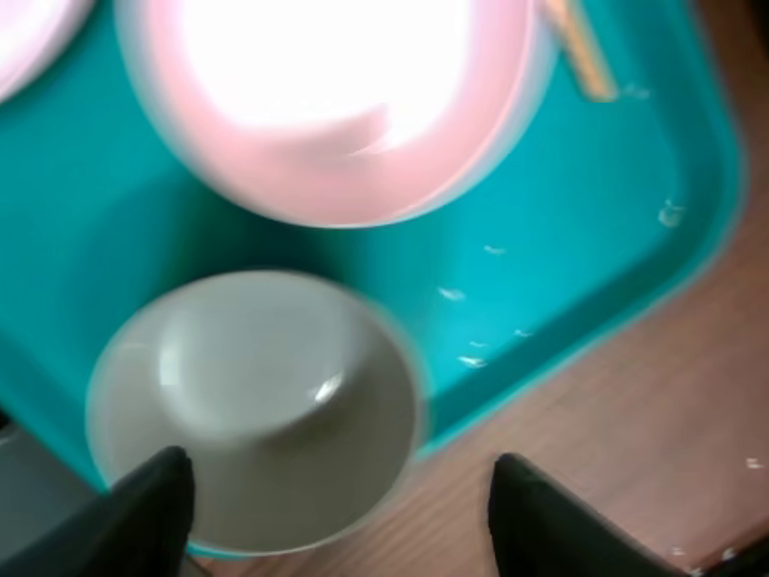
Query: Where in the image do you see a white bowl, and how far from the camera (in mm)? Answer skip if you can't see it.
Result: x=253, y=407, 238 millimeters
